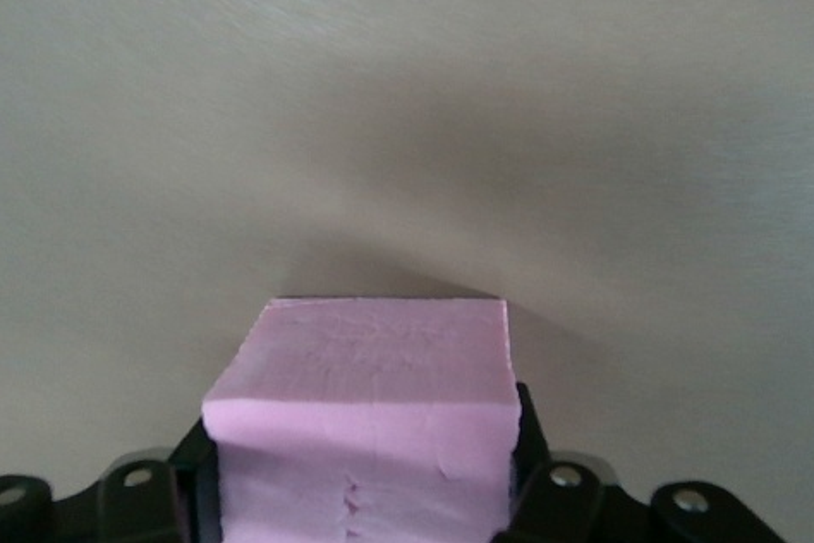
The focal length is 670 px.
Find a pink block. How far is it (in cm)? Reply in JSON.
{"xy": [363, 414], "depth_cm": 12.6}
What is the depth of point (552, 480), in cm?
11.4
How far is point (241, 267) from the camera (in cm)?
18.2
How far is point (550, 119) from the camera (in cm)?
17.1
